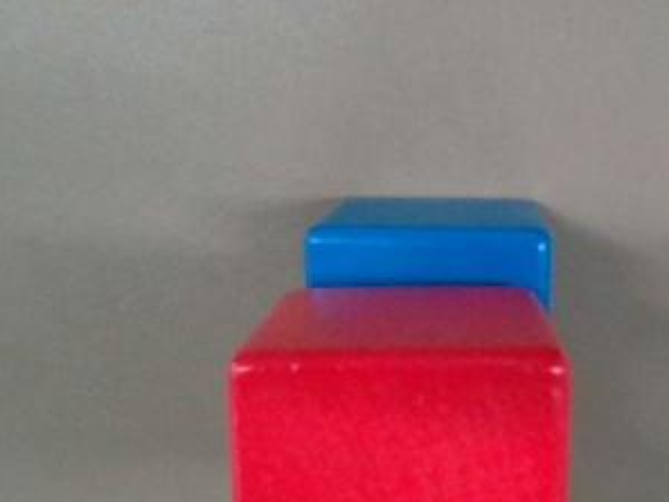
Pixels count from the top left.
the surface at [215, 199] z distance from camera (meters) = 0.23
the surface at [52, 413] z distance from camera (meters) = 0.25
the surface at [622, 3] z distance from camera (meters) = 0.20
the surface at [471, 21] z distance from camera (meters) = 0.21
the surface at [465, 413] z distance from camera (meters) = 0.13
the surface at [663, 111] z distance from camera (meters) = 0.21
